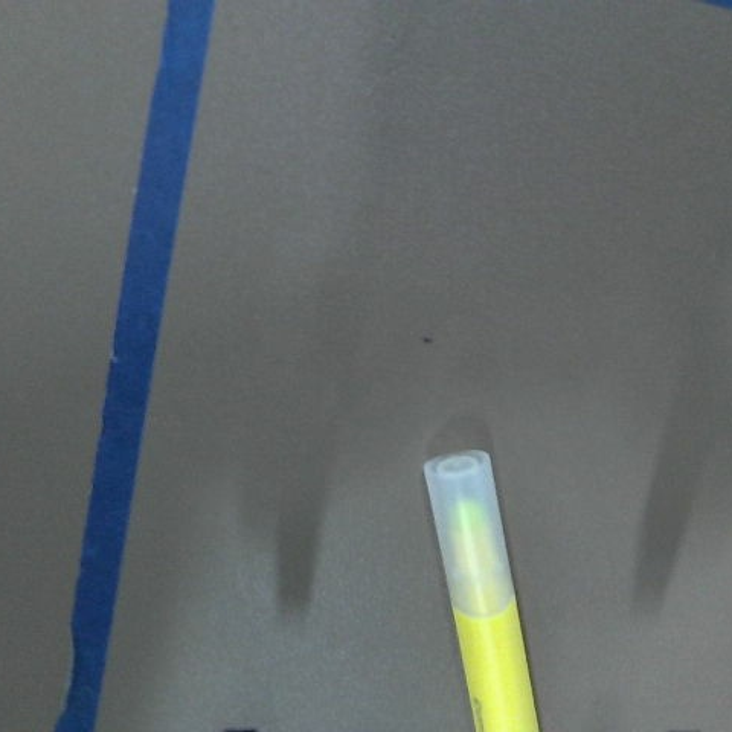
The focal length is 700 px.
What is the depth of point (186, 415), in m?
0.17
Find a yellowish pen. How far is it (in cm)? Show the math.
Location: (461, 476)
Edges: (451, 600), (513, 589)
Size in the image = √((513 - 451)² + (600 - 589)²) = 63 px
Actual size ≈ 1.5 cm
Distance = focal length · actual size / size in the image = 700 · 1.5 / 63 = 16.7 cm
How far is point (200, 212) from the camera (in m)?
0.16
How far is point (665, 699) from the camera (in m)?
0.19
